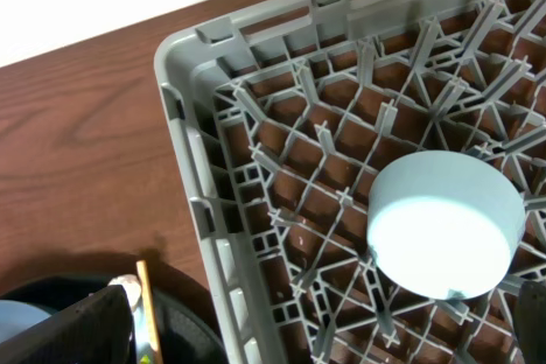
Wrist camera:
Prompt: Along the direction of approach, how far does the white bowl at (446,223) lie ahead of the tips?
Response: 14 cm

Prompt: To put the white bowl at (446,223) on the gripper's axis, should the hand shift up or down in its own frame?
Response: down

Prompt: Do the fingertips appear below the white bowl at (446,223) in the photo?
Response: yes

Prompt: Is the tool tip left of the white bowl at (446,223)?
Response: yes

